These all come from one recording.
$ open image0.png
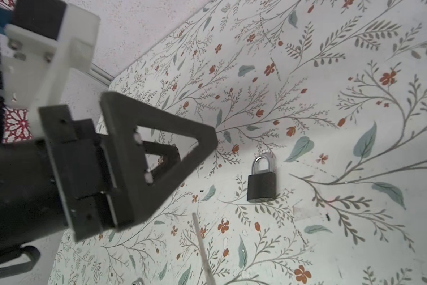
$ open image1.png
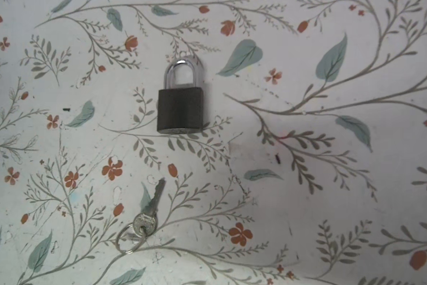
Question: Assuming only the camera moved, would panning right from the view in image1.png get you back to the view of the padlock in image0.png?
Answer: No

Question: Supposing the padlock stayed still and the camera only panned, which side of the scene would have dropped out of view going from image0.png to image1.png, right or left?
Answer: Left

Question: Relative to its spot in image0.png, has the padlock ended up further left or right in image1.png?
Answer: Left

